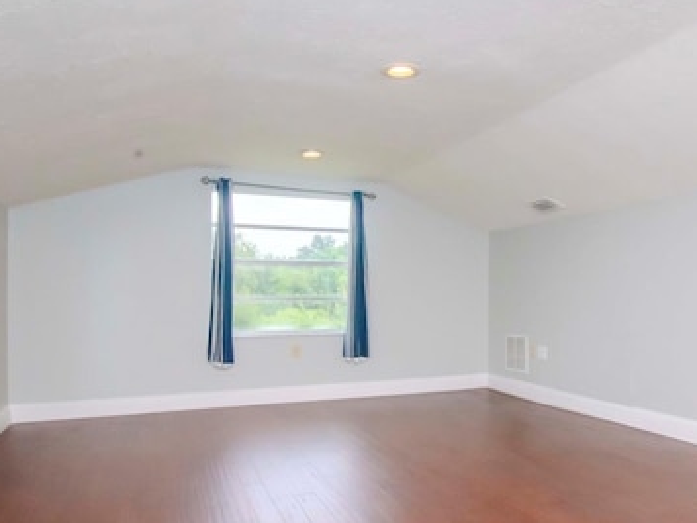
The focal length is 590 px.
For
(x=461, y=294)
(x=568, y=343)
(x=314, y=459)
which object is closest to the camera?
(x=314, y=459)

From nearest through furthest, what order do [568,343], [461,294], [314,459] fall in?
[314,459]
[568,343]
[461,294]

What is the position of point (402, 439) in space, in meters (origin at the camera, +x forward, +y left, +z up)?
(3.93, -0.37, -1.21)

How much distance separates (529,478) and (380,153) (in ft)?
8.23

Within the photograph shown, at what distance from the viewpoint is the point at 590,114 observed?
316 centimetres

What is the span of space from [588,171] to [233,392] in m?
3.43

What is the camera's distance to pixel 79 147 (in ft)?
11.8

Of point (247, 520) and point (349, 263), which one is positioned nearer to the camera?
point (247, 520)

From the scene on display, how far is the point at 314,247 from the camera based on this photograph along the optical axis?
222 inches

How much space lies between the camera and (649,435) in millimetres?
3856

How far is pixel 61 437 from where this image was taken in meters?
4.24

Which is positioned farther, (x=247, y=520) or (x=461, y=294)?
(x=461, y=294)

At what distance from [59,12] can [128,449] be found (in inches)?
111

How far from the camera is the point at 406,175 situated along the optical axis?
5.19 meters

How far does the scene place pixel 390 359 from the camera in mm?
5741

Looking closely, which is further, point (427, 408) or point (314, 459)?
point (427, 408)

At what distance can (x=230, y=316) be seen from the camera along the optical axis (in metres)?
5.12

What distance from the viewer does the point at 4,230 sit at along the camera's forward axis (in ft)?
15.5

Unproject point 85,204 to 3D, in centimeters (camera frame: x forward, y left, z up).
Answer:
(501, 206, 43)

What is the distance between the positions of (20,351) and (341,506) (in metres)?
3.23

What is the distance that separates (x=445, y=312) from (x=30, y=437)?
12.0 feet

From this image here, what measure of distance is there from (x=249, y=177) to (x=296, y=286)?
1.06m

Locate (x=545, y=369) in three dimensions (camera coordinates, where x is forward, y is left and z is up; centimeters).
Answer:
(513, -178, -97)
